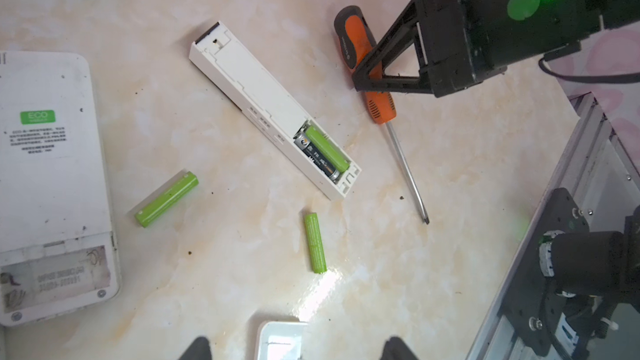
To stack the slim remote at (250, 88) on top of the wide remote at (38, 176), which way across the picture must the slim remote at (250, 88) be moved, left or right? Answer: Left.
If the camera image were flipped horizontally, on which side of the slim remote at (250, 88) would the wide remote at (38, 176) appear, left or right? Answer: Right.
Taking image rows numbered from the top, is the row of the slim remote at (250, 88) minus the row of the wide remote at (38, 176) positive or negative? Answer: Negative.
